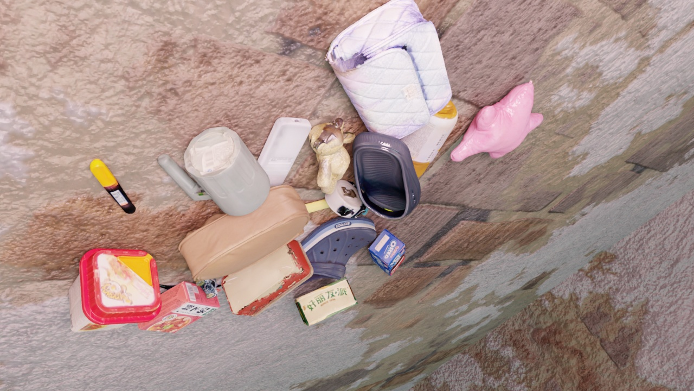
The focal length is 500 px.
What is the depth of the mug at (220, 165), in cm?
67.7
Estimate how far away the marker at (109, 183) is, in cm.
65.7
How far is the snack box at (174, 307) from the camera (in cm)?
94.6
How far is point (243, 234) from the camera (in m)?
0.745
